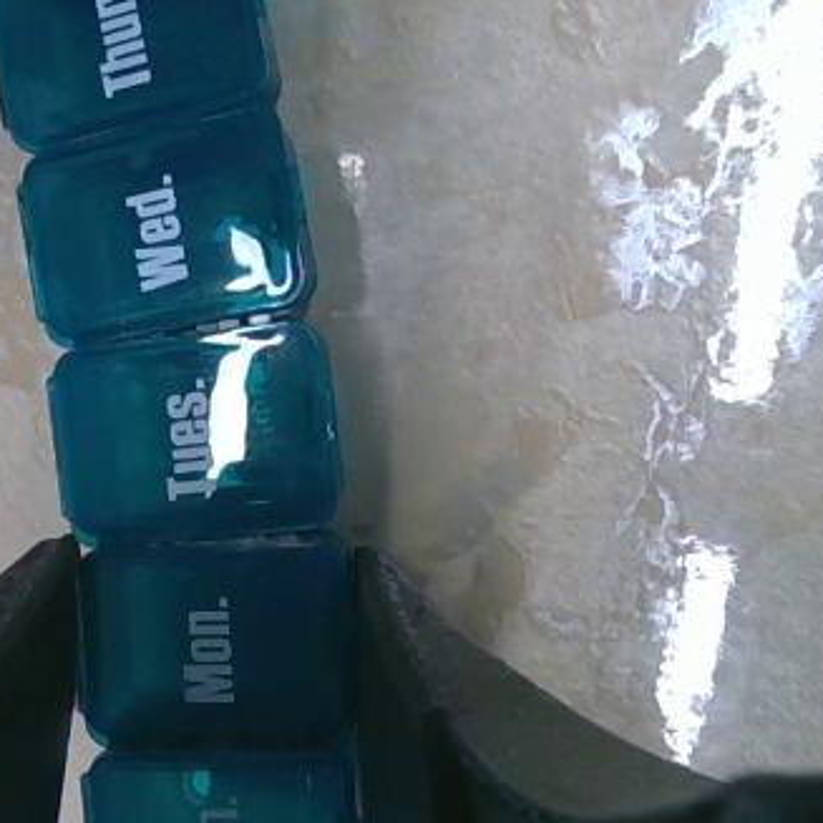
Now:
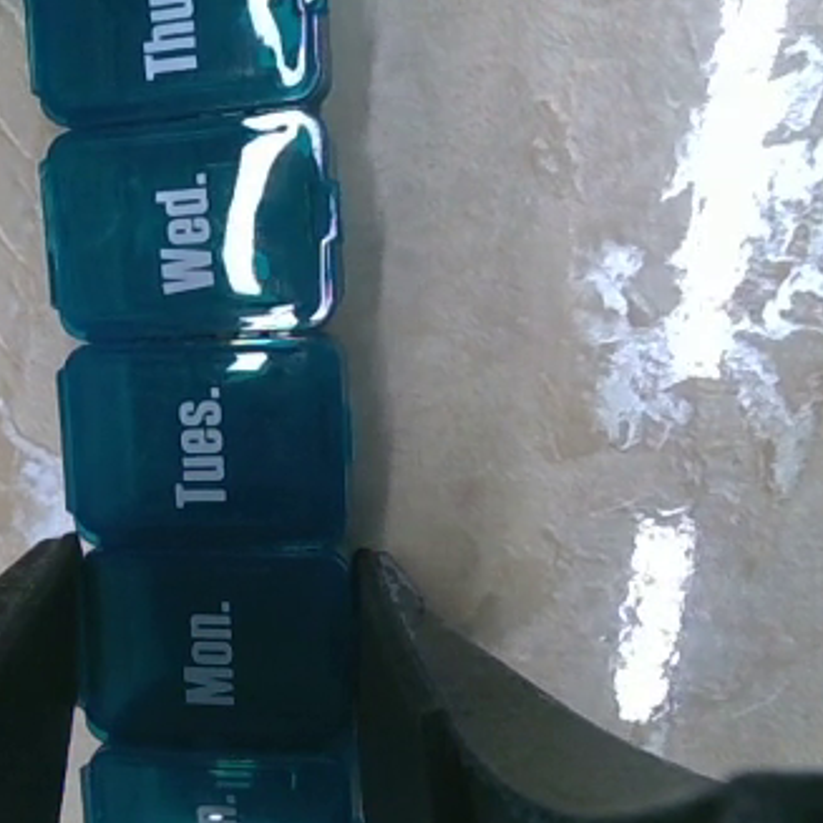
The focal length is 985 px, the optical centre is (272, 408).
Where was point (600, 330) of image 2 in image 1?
[615, 191]
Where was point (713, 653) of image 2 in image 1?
[721, 518]
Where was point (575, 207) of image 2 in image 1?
[594, 69]
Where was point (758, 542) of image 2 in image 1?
[768, 405]
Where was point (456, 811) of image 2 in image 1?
on the gripper
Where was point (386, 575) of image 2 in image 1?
on the gripper
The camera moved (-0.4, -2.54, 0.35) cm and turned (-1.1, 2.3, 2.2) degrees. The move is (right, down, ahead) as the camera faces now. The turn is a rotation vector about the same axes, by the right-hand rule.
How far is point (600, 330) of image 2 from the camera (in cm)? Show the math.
In image 1: (615, 191)
Lens distortion: small
With the camera's turn undone = (615, 191) rotated by (1.1, -2.3, -2.2) degrees = (564, 162)
Parallax in y = 162 − 330 = -168 px
Pixels from centre = 162 − 408 = -246 px
Depth = (focal length × move down − pixels from centre × move ahead) / parallax = (985 × (-2.54) − (-246) × 0.35) / (-168) = (-2501.9 − (-86.1)) / (-168) = -2415.8 / (-168) = 14.4 cm
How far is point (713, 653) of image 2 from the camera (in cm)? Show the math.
In image 1: (721, 518)
Lens distortion: small
With the camera's turn undone = (721, 518) rotated by (1.1, -2.3, -2.2) degrees = (677, 481)
Parallax in y = 481 − 653 = -172 px
Pixels from centre = 481 − 408 = 73 px
Depth = (focal length × move down − pixels from centre × move ahead) / parallax = (985 × (-2.54) − 73 × 0.35) / (-172) = (-2501.9 − 25.55) / (-172) = -2527.45 / (-172) = 14.7 cm
